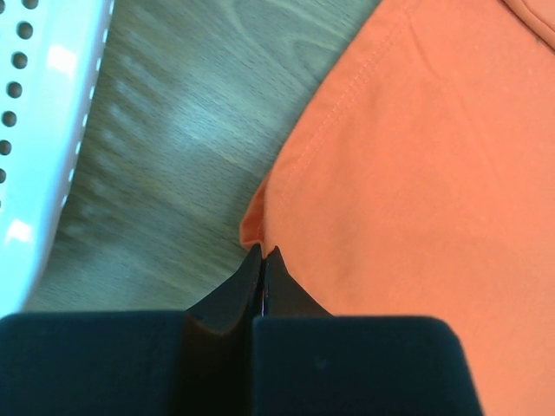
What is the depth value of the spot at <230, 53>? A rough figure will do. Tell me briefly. 16 cm from the camera.
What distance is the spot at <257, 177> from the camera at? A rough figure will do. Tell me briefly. Depth: 17 cm.
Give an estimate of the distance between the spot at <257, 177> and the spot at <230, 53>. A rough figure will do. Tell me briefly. Around 6 cm, point to point.
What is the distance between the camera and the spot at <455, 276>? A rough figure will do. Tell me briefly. The depth is 20 cm.
